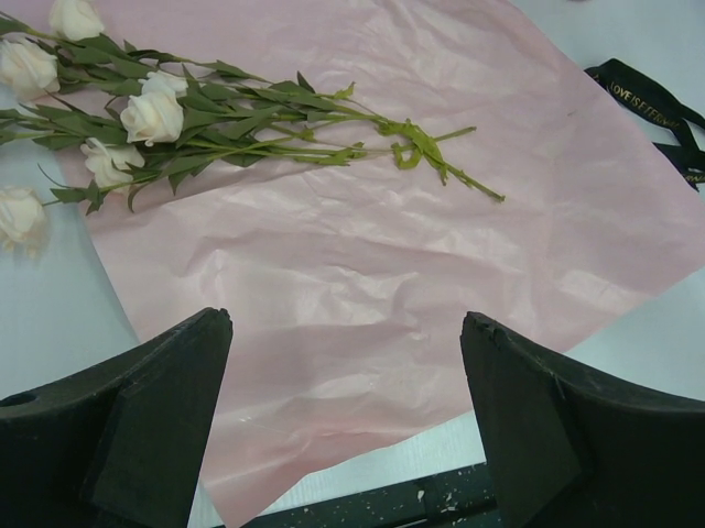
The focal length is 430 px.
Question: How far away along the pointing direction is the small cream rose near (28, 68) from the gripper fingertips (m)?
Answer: About 0.239 m

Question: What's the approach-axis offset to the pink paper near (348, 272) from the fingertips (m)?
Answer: About 0.150 m

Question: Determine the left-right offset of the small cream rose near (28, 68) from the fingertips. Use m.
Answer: Left by 0.238 m

